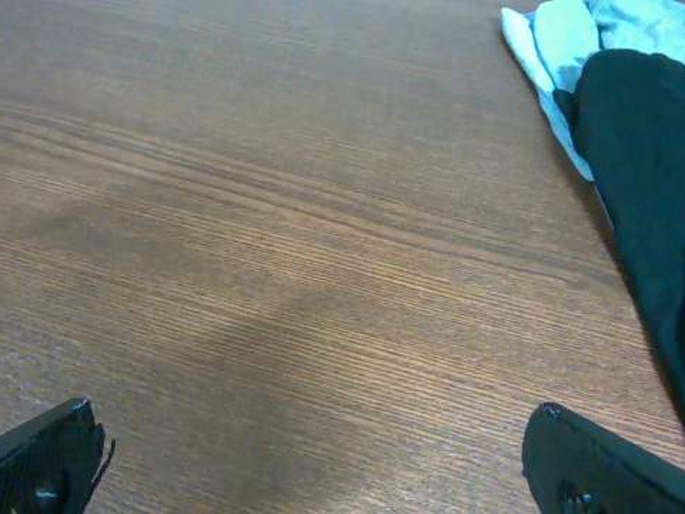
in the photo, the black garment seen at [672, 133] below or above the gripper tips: above
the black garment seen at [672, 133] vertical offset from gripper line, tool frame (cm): 2 up
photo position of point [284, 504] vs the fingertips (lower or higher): lower
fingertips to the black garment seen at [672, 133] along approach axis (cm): 22
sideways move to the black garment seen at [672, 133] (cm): 22 right
